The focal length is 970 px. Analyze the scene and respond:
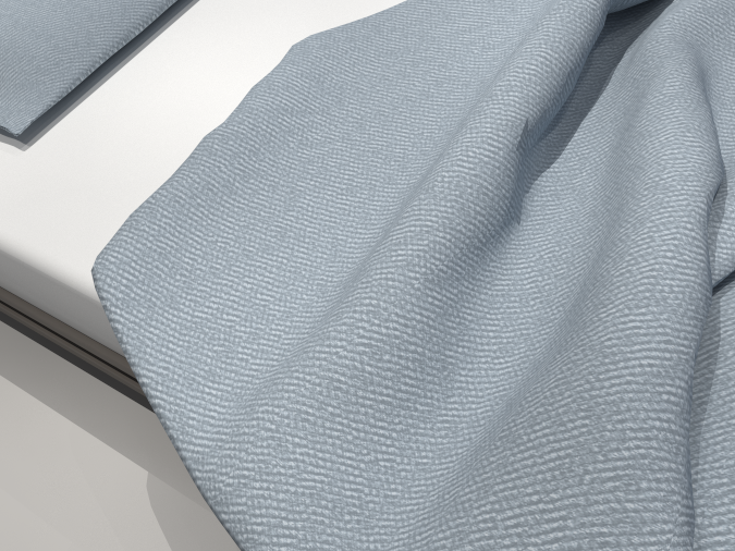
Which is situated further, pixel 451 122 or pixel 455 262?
pixel 451 122

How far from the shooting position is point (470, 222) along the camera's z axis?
1261mm

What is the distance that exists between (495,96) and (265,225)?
400mm

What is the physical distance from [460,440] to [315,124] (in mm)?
687

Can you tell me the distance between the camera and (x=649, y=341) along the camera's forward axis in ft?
3.31

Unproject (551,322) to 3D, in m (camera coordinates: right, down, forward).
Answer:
(0.23, 0.06, 1.21)

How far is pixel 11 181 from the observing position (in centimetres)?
179

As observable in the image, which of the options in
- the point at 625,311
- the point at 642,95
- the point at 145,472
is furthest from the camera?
the point at 145,472

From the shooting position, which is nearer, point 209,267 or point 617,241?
point 617,241

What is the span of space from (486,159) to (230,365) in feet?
1.46

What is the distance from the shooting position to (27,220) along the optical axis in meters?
1.70

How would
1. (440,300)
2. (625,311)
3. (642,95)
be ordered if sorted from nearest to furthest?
(625,311) < (440,300) < (642,95)

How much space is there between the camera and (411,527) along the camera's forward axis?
1.07 metres

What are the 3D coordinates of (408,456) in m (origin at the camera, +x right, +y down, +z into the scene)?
(0.05, 0.21, 1.15)

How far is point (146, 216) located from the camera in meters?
1.49

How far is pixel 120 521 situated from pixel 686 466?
3.67ft

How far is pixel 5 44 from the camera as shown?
1.90 m

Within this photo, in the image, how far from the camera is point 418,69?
5.51ft

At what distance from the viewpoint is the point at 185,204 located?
1.50 metres

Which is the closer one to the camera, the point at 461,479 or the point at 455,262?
the point at 461,479

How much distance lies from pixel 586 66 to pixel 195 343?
2.53 ft

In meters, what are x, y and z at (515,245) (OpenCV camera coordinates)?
(0.20, -0.04, 1.32)

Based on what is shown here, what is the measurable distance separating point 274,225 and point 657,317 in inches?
25.4
